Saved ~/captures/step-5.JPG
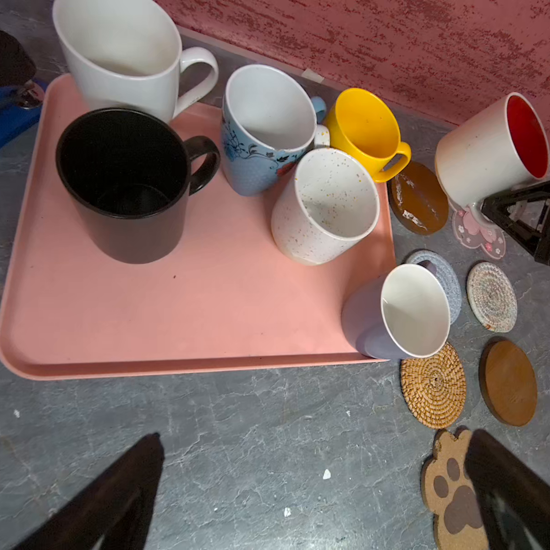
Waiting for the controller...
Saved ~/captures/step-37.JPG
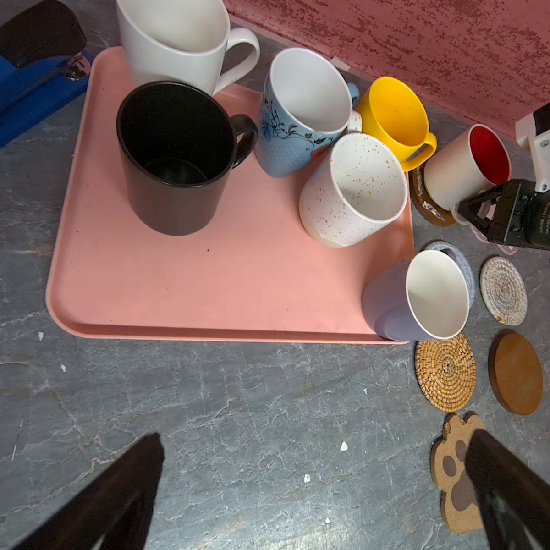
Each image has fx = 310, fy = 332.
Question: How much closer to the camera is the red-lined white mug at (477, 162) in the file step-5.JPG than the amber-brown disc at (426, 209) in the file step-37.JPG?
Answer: 14.7 centimetres

